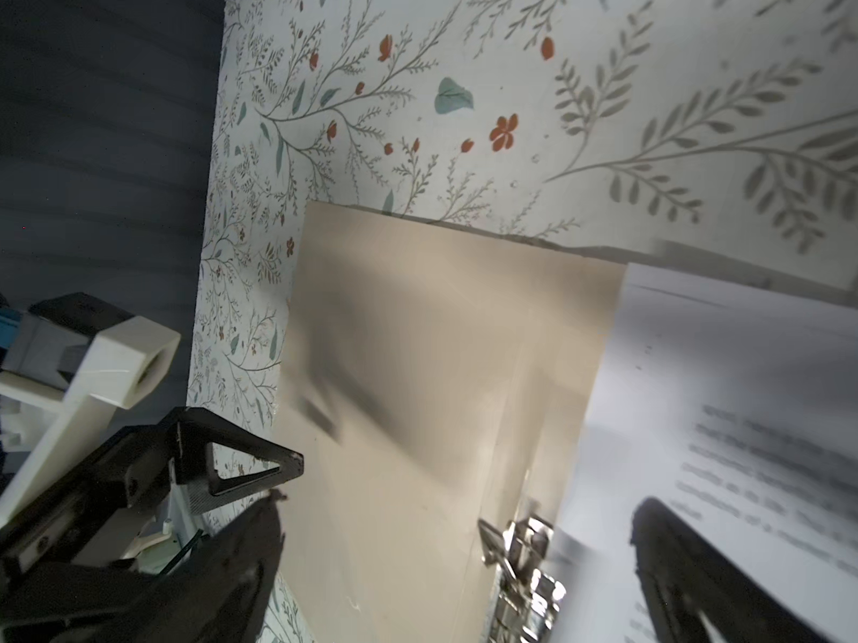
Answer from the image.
### After a quarter turn counterclockwise, is the page @ [797, 418] above or below the metal clip @ [529, 592]?
above

### Suppose the metal clip @ [529, 592] was accidentally set down in the page @ [797, 418]'s spot. To return it, should it go right or left in this view?
left

### A caption banner slides in from one edge of the photo. From which edge, top or bottom, must it come to cover the metal clip @ [529, 592] before the page @ [797, 418]?
bottom

